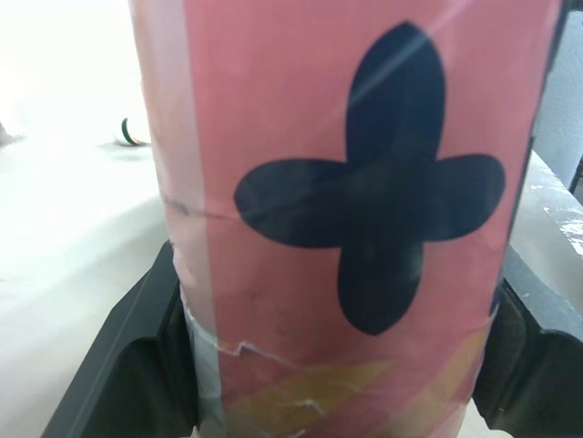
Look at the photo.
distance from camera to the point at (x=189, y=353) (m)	0.064
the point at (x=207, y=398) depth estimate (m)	0.063
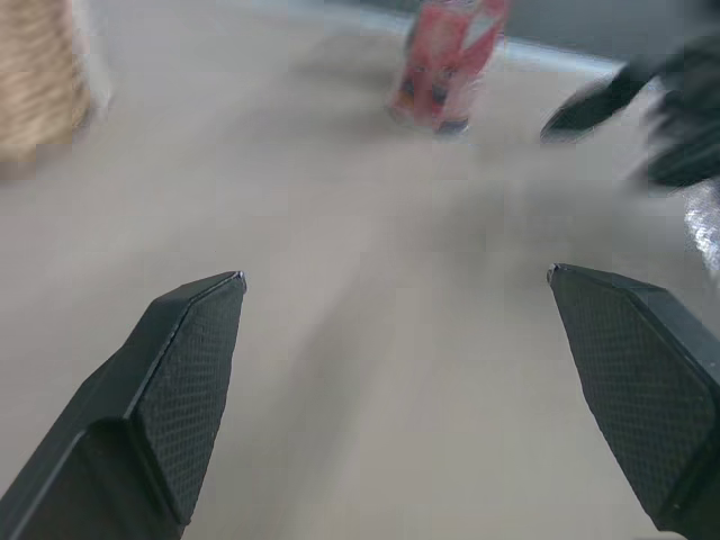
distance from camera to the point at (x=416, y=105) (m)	0.370
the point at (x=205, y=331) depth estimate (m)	0.076
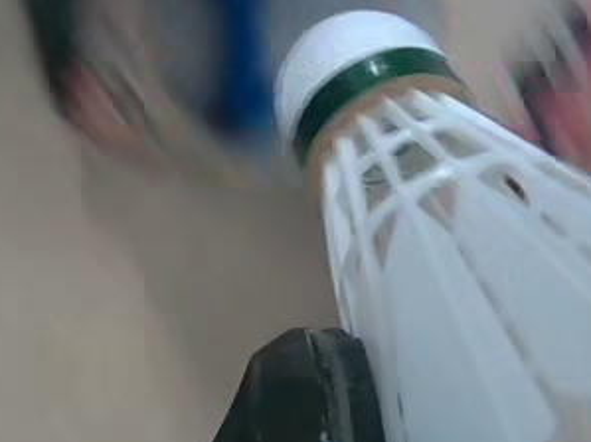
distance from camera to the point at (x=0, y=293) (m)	0.215
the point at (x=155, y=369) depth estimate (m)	0.224
